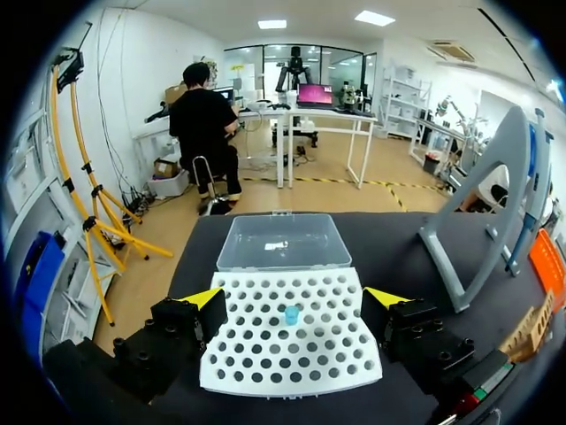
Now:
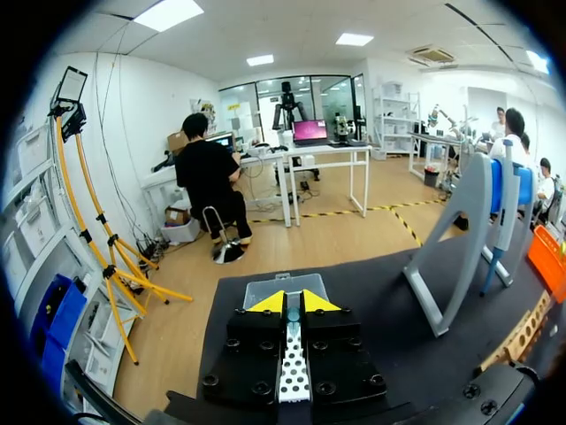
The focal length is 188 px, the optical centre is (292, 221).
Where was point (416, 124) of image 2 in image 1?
[422, 111]
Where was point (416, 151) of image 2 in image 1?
[419, 138]
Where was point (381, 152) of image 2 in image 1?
[383, 131]
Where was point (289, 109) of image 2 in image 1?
[295, 73]
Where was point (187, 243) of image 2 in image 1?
[173, 197]
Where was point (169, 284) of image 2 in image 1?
[150, 239]
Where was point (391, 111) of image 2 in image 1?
[399, 93]
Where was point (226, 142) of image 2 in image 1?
[226, 95]
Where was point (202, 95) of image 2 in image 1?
[207, 52]
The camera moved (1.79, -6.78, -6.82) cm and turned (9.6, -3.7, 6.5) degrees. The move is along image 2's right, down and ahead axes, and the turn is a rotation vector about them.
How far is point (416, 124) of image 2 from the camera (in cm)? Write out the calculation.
Same point in image 1: (422, 111)
Lens distortion: too large to triangulate
Depth by eye: about 360.2 cm
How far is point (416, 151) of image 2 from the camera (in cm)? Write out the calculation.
Same point in image 1: (419, 138)
Lens distortion: too large to triangulate
Depth by eye: about 382.7 cm
